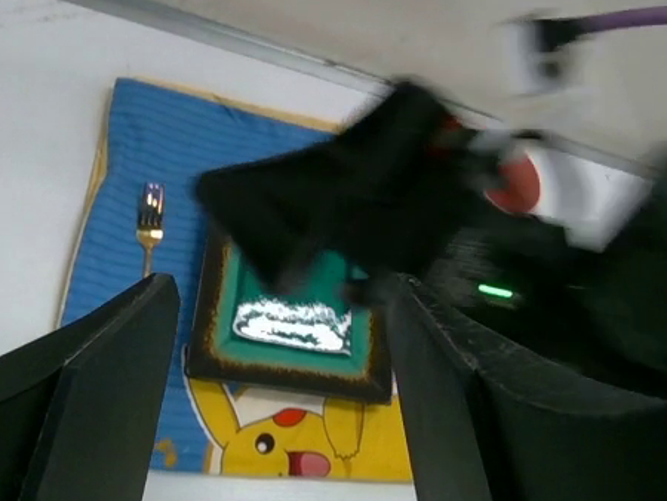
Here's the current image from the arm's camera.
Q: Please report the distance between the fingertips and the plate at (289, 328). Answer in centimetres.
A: 43 centimetres.
